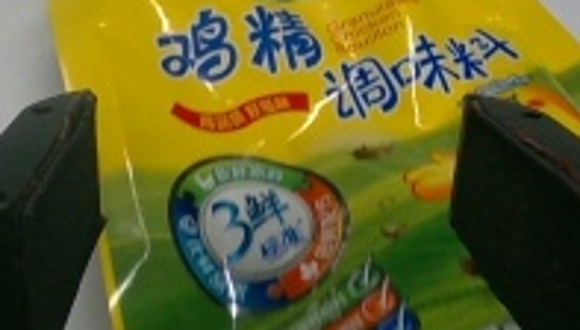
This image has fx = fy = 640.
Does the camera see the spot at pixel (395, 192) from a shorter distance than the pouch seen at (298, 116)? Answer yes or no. Yes
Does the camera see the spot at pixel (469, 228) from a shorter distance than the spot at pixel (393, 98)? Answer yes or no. Yes
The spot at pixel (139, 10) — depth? Maybe 16.9 centimeters.
